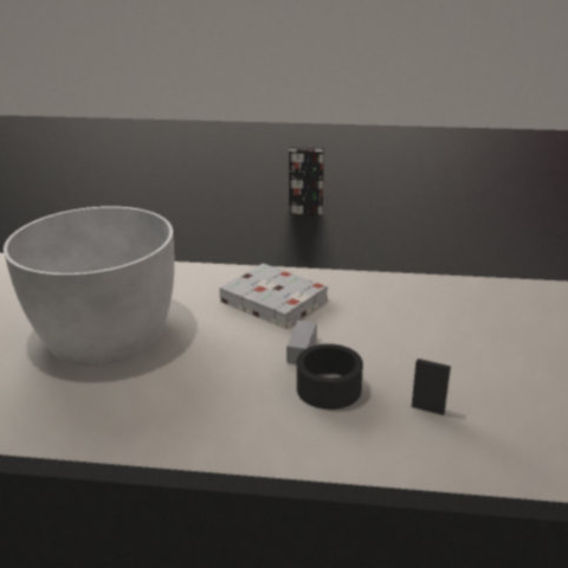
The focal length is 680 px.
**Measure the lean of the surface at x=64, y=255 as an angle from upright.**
~7°.

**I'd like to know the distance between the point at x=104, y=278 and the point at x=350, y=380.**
~37 centimetres.

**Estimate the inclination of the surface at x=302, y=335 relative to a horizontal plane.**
~0°.

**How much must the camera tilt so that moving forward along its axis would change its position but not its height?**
~28°.

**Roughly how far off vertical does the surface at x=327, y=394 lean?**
~0°.

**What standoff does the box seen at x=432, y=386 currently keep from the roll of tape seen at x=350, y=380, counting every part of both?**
~7 centimetres.

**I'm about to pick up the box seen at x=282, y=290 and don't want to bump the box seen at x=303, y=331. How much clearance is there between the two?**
~3 centimetres.

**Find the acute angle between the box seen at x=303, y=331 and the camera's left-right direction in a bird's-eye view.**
~76°.

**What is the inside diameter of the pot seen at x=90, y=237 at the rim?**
~24 centimetres.

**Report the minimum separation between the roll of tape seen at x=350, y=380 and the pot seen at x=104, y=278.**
~23 centimetres.

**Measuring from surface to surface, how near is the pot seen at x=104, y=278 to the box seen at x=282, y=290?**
~10 centimetres.

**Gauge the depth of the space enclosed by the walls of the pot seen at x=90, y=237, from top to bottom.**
~18 centimetres.

